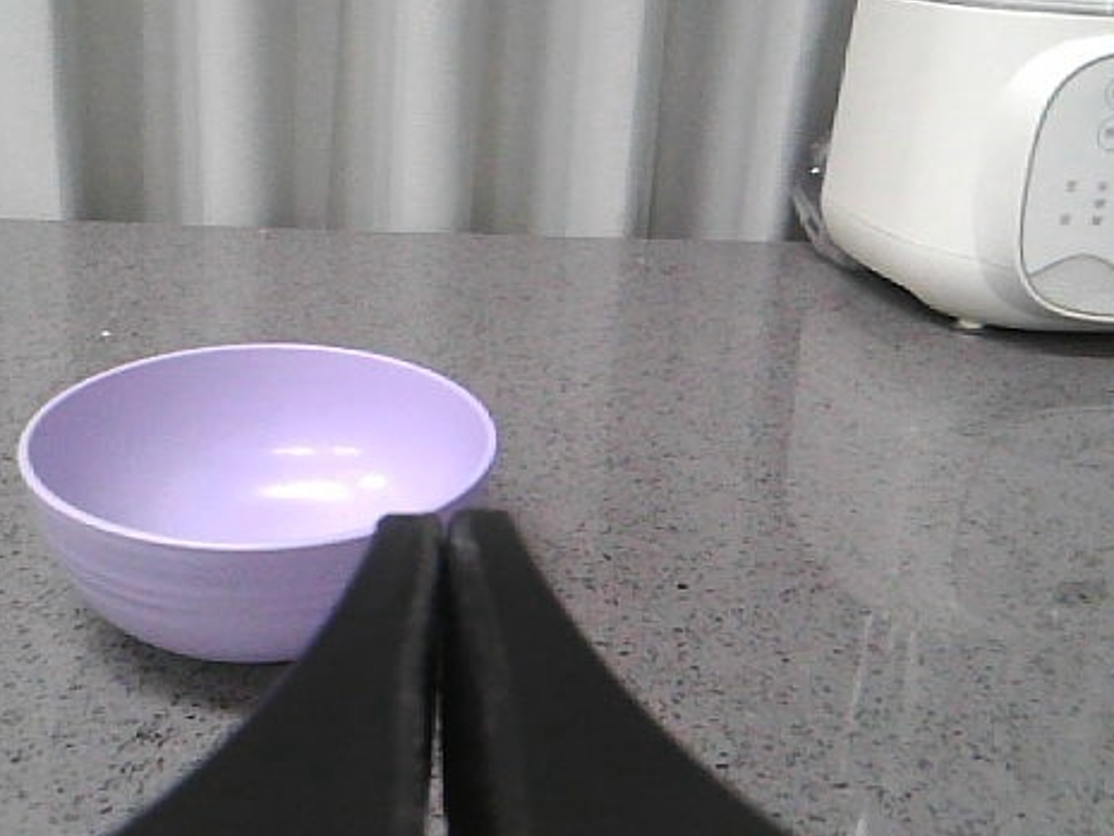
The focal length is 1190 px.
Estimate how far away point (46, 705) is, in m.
0.315
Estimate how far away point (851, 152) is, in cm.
68.4
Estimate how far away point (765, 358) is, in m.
0.580
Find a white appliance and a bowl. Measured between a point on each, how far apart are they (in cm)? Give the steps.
White appliance: pixel (1021, 166), depth ≈ 56.5 cm
Bowl: pixel (214, 485), depth ≈ 38.9 cm
Gap in the image plane ≈ 36.7 cm
Depth gap = 56.5 − 38.9 = 17.6 cm
Distance = √(gap in the image plane² + depth gap²) = √(36.7² + 17.6²) = 40.7 cm
